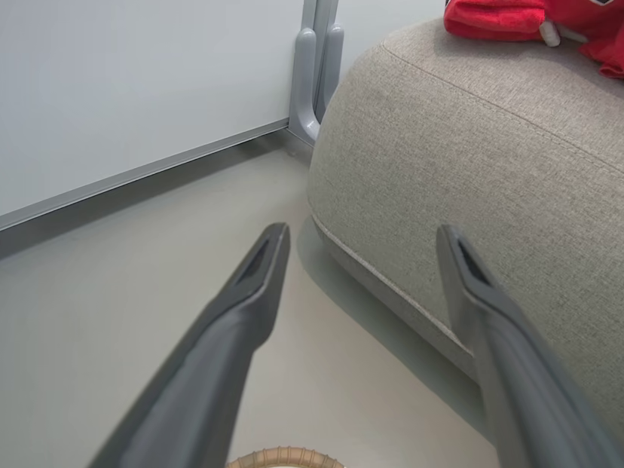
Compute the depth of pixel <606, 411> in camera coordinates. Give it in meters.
0.266 meters
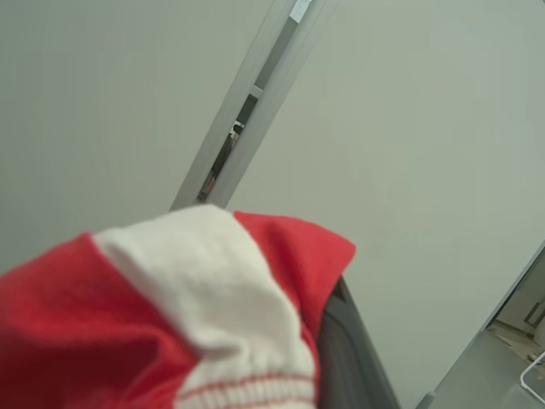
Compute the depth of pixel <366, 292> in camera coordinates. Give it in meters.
0.847 meters
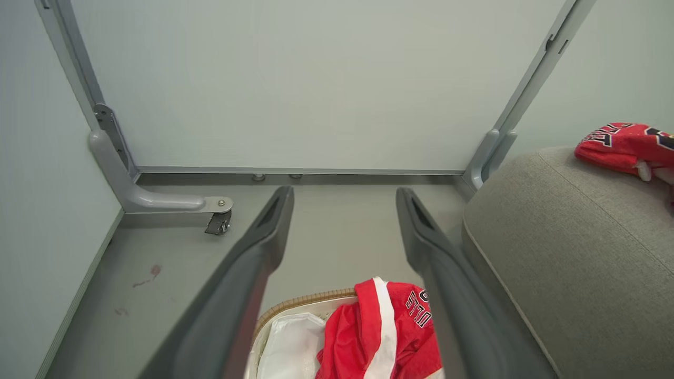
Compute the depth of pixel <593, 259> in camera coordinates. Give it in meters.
0.348 meters
